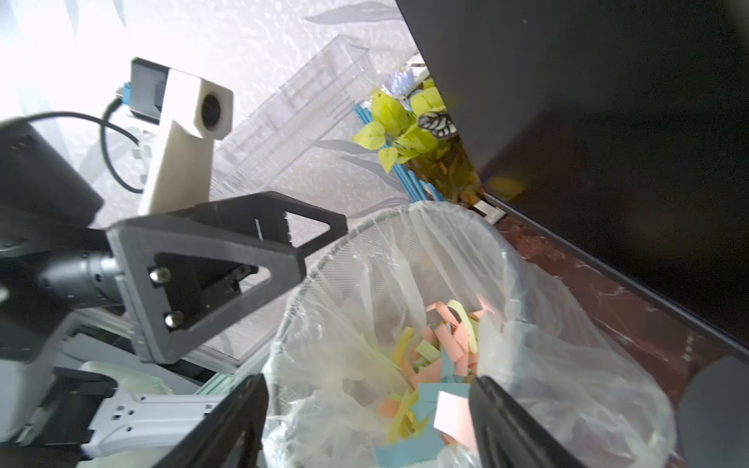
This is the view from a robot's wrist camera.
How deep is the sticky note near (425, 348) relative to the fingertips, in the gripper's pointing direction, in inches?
8.1
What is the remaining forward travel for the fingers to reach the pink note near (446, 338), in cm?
21.2
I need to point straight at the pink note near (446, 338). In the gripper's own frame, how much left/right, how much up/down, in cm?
right by 11.2; down by 20.2
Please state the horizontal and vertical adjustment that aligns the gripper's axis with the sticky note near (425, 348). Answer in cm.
right by 8.3; down by 21.4
